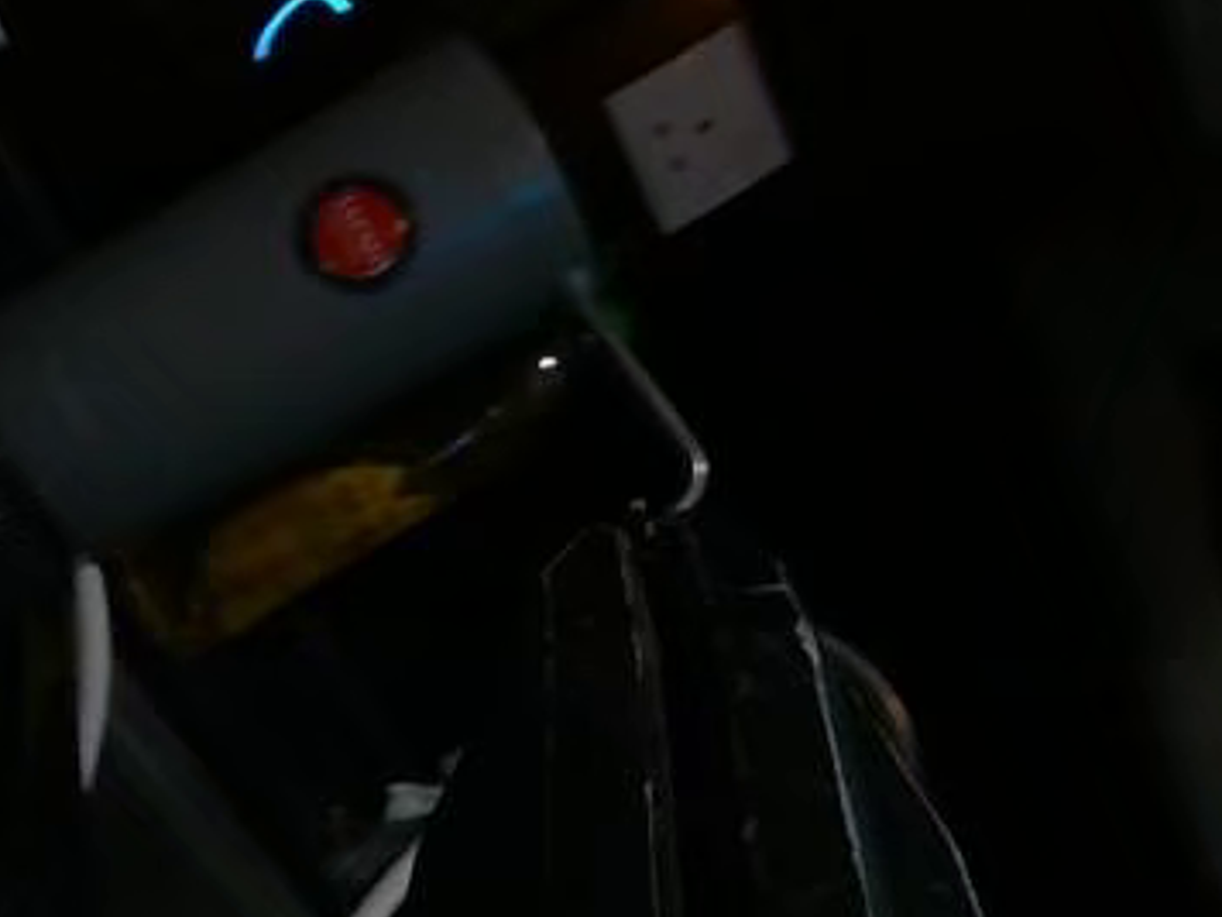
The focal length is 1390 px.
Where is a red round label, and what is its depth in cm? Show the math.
Pixel: (358, 231)
Edges: (309, 219), (408, 247)
Size in the image = sqrt((408 - 309)^2 + (247 - 219)^2) = 103 px
True size: about 4.3 cm
Depth = focal length * true size / size in the image = 1390 * 4.3 / 103 = 58.0 cm
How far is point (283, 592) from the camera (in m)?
0.660
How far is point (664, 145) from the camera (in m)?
0.734
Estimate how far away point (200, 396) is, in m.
0.561
